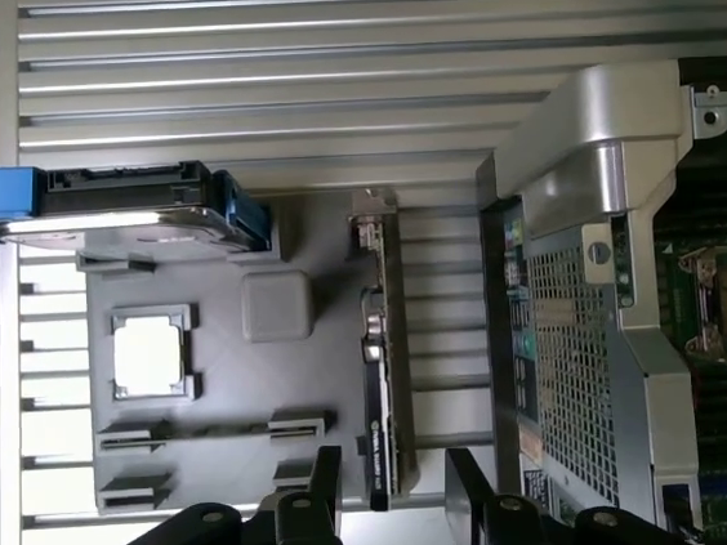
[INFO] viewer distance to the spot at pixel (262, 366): 13.6 inches
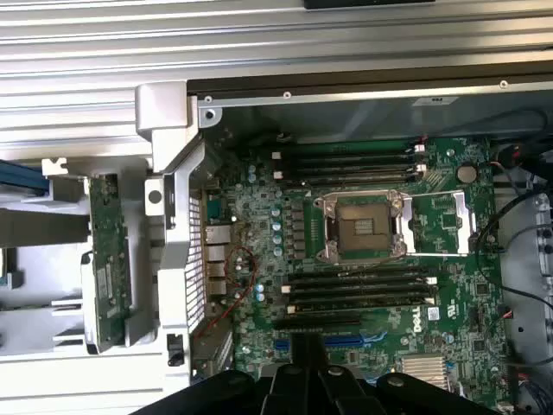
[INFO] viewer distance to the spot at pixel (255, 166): 14.3 inches
